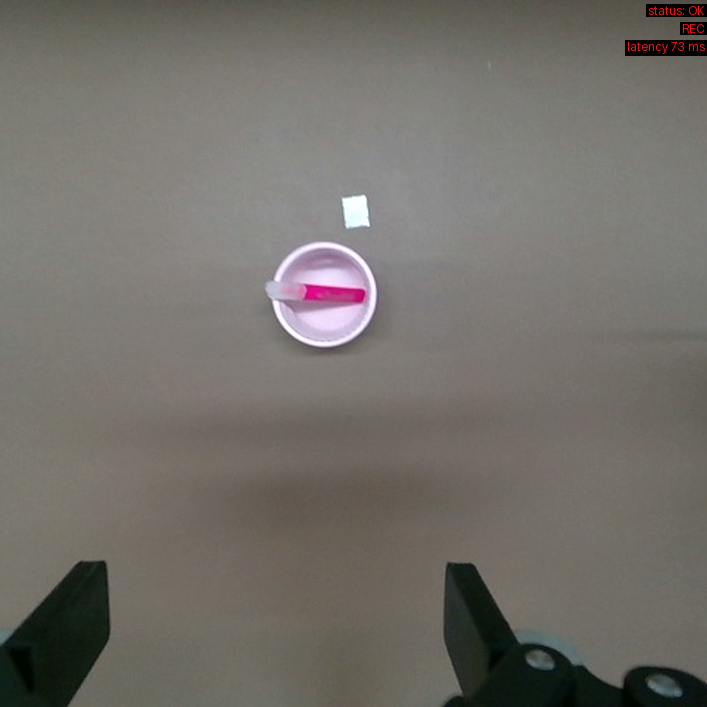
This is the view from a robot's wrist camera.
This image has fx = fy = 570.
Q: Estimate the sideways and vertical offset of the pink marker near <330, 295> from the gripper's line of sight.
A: right 24 mm, up 90 mm
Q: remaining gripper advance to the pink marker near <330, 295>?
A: 376 mm
